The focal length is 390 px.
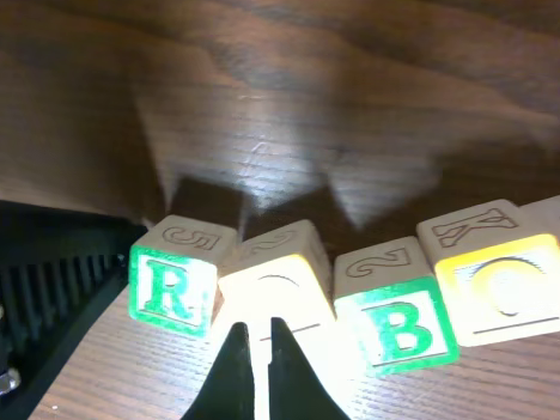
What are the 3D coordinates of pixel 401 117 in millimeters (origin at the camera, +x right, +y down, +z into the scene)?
(39, -30, 129)

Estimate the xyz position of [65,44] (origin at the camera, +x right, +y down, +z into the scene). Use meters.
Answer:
(-0.080, -0.061, 0.137)

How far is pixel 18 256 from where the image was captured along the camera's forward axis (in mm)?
93

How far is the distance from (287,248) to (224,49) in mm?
70

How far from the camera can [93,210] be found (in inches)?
6.19

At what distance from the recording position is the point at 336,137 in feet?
0.438

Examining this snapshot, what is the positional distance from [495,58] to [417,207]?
5.1 cm

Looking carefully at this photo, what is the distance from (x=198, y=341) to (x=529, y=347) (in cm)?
12.9

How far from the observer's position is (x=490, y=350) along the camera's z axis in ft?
0.493

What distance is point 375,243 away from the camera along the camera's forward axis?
0.144 metres

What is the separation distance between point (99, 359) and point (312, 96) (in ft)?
0.521

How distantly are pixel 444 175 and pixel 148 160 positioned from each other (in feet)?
0.347

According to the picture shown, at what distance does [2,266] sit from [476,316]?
12.6 centimetres

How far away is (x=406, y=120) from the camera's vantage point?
0.423 feet

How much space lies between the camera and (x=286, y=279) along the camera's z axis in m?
0.119

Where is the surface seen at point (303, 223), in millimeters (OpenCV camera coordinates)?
(8, 5, 139)

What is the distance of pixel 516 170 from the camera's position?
129mm

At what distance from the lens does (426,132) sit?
12.9 centimetres
